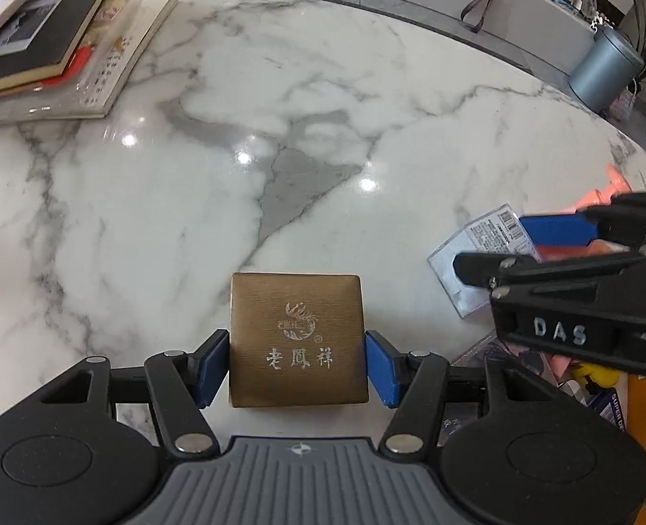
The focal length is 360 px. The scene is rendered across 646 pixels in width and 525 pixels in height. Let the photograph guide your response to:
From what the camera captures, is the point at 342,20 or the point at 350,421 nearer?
the point at 350,421

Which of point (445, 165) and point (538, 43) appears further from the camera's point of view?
point (538, 43)

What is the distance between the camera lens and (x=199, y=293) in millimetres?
188

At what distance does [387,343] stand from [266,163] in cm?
15.2

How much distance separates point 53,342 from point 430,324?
222mm

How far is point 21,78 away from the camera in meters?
0.17

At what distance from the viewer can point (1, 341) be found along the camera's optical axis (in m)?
0.15

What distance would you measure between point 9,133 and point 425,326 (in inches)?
14.03

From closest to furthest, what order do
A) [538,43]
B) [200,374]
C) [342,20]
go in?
1. [200,374]
2. [342,20]
3. [538,43]

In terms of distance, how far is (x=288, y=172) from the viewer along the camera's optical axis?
0.756 ft

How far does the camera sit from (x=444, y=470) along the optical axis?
5.3cm

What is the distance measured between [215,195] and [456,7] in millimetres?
1591

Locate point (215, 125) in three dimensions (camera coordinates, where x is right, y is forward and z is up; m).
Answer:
(-0.076, 0.236, 0.098)

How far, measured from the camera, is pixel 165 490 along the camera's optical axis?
46mm

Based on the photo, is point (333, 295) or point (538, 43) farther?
point (538, 43)

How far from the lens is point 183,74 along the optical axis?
253 mm

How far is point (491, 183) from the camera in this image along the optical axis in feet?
0.87

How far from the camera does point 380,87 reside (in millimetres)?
287

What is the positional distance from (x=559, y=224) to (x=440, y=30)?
1383 millimetres

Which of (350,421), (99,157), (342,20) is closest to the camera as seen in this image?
(350,421)

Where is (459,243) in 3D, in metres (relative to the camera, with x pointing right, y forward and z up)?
(0.076, 0.191, 0.010)

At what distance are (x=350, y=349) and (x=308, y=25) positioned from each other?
0.33 metres

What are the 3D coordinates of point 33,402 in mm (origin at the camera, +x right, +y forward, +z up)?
(-66, 58, -33)
